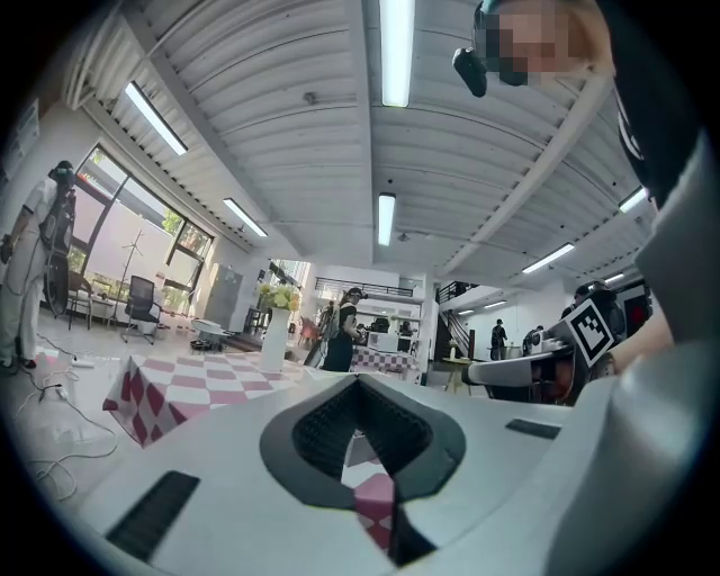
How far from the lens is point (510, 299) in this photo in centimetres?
434.1

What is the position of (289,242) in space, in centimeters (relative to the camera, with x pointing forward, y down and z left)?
(380.8, -105.4, 167.7)

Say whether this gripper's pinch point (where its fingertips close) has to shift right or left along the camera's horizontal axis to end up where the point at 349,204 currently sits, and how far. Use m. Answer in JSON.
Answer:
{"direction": "left", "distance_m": 0.183}

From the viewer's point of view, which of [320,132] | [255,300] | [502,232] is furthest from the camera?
[255,300]

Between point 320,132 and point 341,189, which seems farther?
point 341,189

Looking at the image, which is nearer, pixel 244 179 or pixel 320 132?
pixel 320 132

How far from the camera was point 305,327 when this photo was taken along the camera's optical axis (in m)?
5.127

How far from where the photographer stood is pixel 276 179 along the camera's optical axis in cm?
221.7

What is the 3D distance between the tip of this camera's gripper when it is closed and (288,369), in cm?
66.4

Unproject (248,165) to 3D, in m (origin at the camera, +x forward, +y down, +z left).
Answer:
(1.934, -1.803, 1.668)

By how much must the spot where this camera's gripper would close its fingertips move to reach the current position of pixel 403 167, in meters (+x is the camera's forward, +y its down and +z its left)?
(1.697, -1.533, -0.528)

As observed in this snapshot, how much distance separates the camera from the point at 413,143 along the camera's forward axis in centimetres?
147.7

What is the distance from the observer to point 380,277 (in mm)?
5368

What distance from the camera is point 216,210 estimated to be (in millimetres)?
3063

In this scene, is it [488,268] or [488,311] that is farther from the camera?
[488,311]

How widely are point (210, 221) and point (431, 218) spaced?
15.865ft

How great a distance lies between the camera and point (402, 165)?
5.890 feet

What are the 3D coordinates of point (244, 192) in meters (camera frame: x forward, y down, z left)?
(2.238, -1.527, 1.875)

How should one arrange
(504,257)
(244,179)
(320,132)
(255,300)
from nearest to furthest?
1. (320,132)
2. (244,179)
3. (504,257)
4. (255,300)

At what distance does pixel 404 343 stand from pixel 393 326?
1786 mm

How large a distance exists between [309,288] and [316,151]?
4043 mm

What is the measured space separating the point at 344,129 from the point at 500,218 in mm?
2368

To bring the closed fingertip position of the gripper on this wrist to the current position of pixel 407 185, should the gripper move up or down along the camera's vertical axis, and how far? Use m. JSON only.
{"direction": "up", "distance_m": 1.444}

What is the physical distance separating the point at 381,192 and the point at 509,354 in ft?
20.315

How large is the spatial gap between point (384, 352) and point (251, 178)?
132.19 inches

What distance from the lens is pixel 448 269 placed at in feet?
13.022

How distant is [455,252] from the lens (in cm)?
349.6
